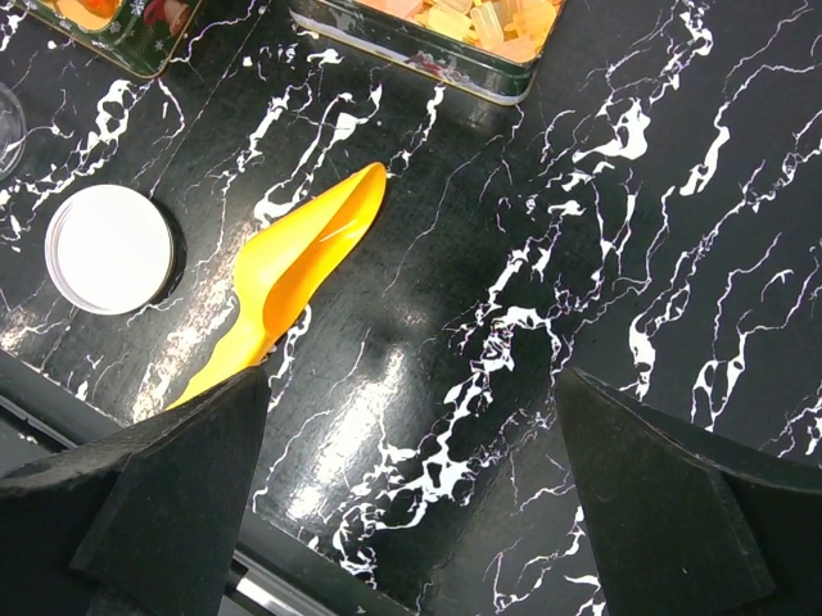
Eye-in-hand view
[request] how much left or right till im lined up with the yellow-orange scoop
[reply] 6.6 centimeters to the left.
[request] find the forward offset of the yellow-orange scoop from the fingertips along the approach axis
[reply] Roughly 12.1 centimeters.
